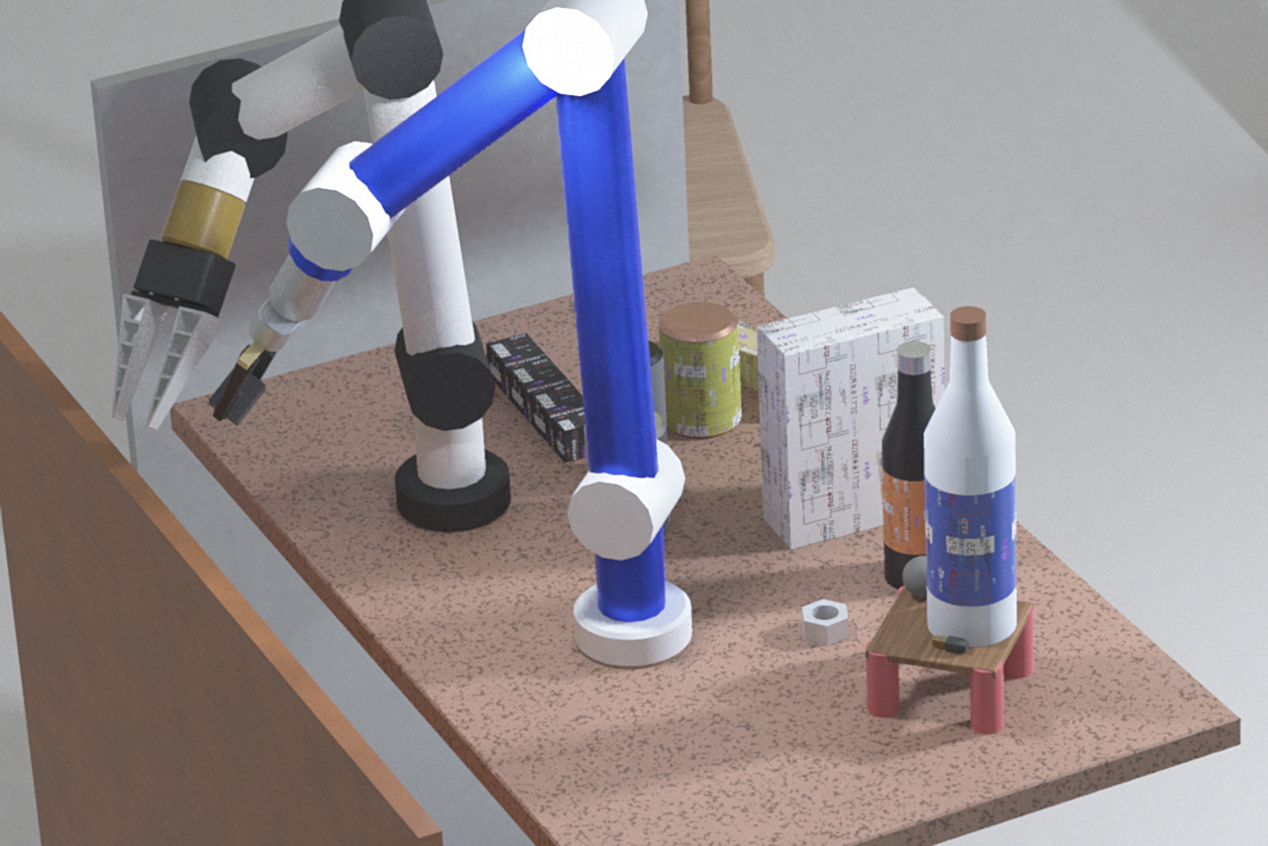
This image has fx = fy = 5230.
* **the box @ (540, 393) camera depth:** 4.90 m
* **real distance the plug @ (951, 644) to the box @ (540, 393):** 0.63 m
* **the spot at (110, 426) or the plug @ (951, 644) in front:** The plug @ (951, 644)
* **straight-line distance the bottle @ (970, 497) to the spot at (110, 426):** 2.30 m
